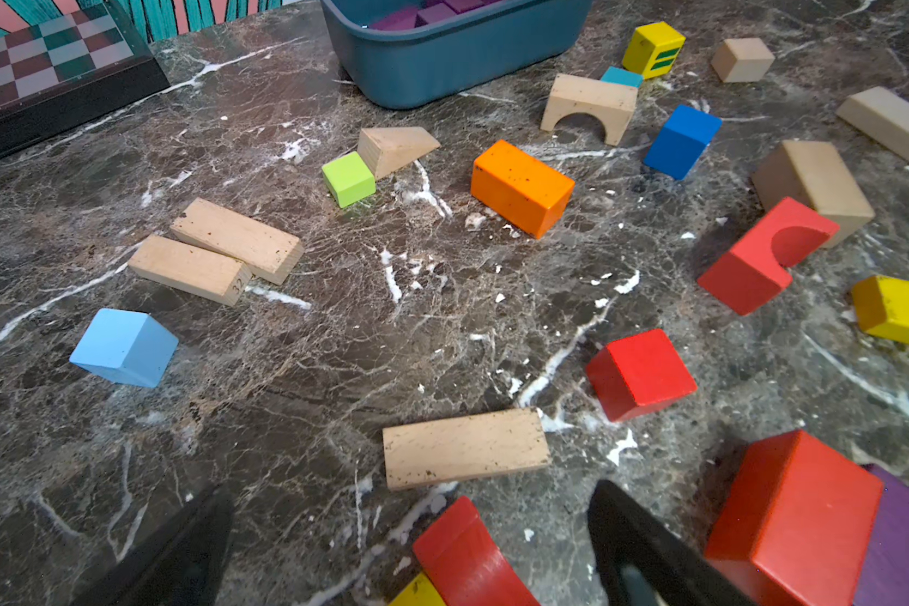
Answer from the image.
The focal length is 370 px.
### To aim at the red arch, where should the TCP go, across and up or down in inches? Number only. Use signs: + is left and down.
[-1.0, 2.8]

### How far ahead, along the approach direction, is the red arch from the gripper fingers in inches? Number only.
0.9

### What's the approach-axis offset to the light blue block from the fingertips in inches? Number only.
3.7

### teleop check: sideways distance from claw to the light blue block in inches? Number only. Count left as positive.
5.7

